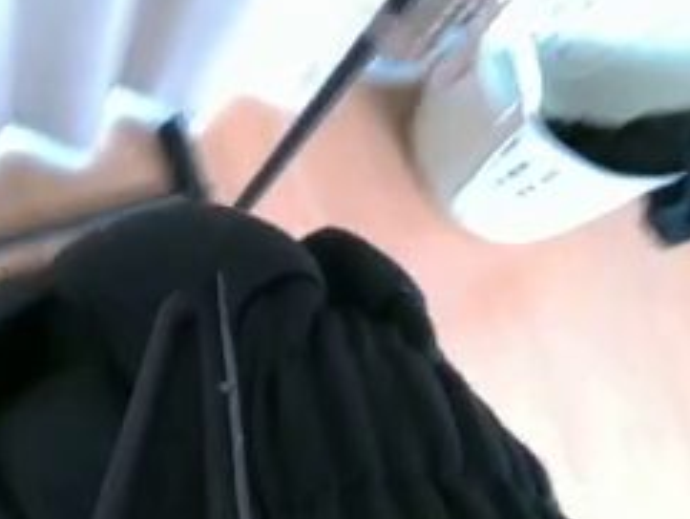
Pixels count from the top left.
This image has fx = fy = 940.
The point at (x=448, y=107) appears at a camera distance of 1.45m.
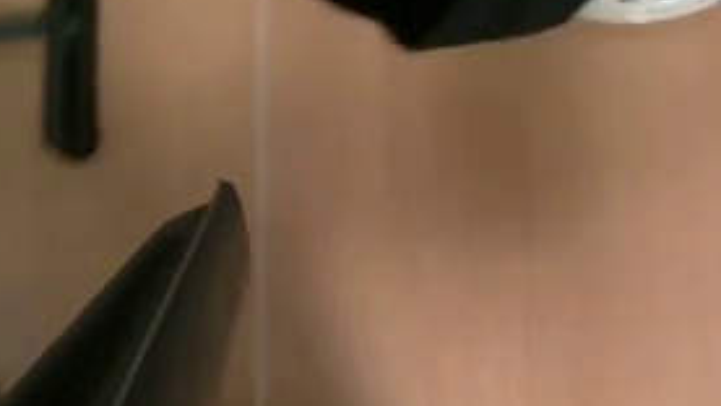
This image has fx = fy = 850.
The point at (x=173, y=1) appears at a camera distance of 0.85m.
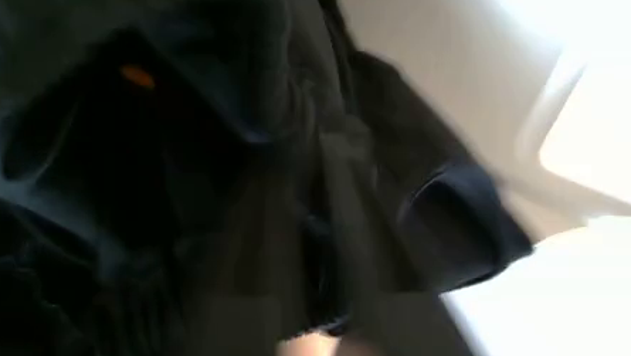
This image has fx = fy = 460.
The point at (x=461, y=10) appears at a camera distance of 0.40m.
